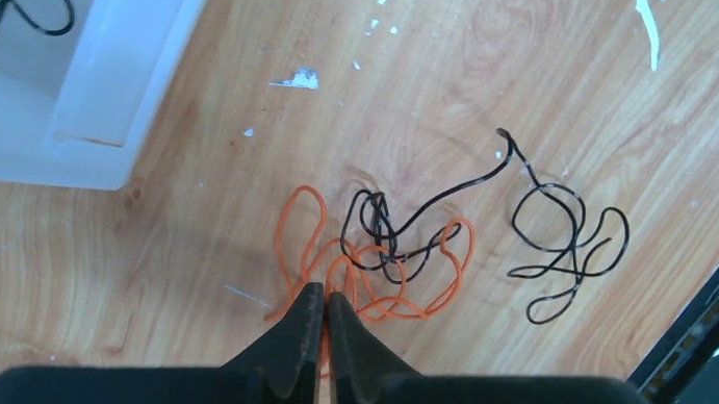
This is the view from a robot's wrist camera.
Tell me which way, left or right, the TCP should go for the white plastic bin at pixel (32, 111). left
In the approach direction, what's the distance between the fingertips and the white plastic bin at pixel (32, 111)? 23 millimetres
